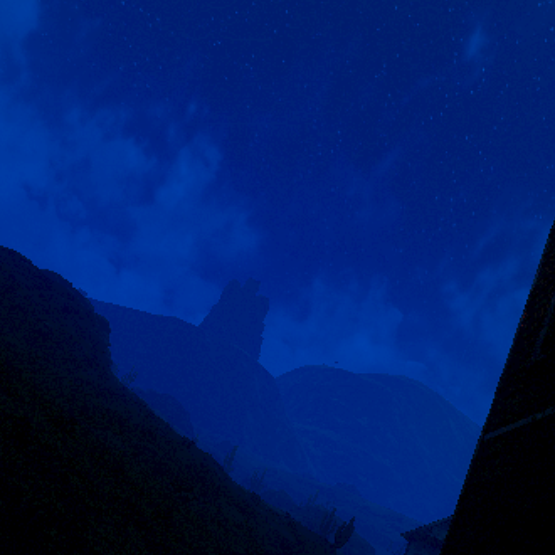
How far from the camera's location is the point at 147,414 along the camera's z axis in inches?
1538

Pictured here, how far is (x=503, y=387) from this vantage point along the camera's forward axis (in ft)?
30.6

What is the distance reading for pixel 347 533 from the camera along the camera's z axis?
121ft

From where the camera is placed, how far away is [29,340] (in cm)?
3146

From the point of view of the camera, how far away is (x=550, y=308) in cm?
868
